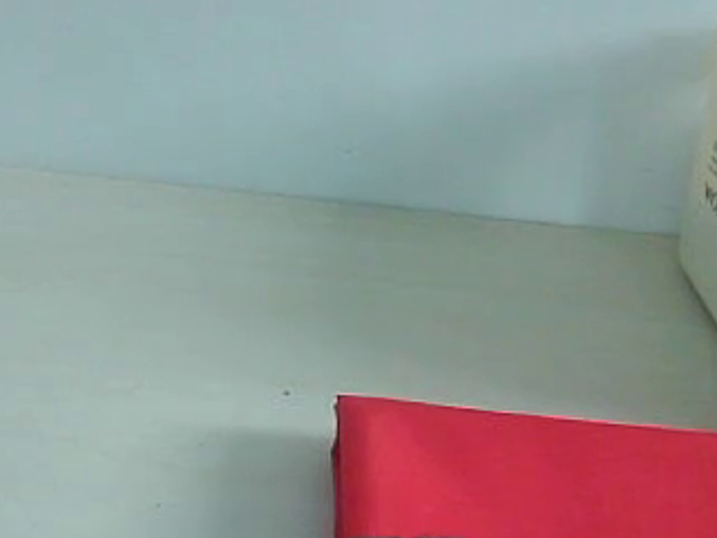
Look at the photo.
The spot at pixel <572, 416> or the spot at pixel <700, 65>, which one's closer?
The nearer to the camera, of the spot at pixel <700, 65> and the spot at pixel <572, 416>, is the spot at pixel <572, 416>.
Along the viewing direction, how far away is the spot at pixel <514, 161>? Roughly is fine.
The range from the camera to the spot at pixel <514, 161> is 67 cm.
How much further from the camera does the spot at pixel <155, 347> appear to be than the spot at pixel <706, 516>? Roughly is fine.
From the camera, the spot at pixel <155, 347> is more distant than the spot at pixel <706, 516> by 10 cm.
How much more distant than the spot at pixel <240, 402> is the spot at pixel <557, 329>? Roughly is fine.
Taking the spot at pixel <240, 402> as the reference, the spot at pixel <557, 329> is farther away by 8 cm.
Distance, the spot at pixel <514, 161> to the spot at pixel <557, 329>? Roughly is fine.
The straight-line distance between the spot at pixel <514, 161> and the spot at pixel <557, 329> is 14 cm.
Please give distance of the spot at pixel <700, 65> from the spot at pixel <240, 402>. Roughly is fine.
The straight-line distance between the spot at pixel <700, 65> and the spot at pixel <240, 402> is 34 cm.
